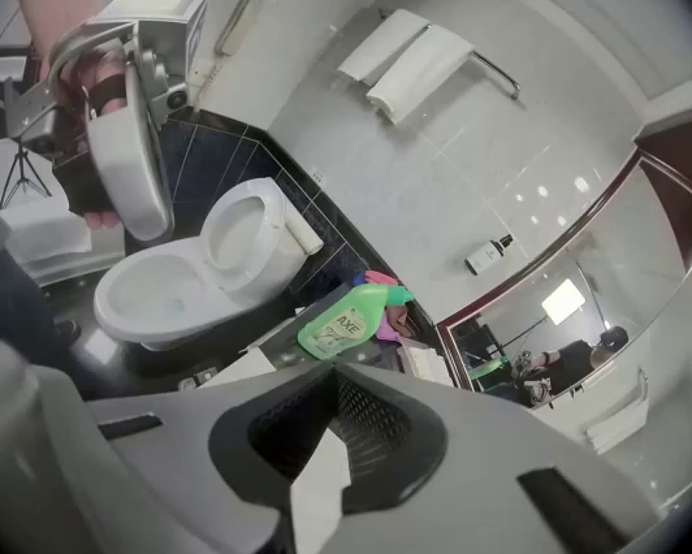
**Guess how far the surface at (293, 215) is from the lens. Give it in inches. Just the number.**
29.9

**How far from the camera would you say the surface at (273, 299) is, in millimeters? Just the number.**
1043

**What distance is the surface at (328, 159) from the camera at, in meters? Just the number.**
0.688

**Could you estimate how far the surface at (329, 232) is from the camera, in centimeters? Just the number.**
78.0

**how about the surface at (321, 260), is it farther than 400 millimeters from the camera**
Yes

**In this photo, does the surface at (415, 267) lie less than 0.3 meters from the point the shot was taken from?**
No

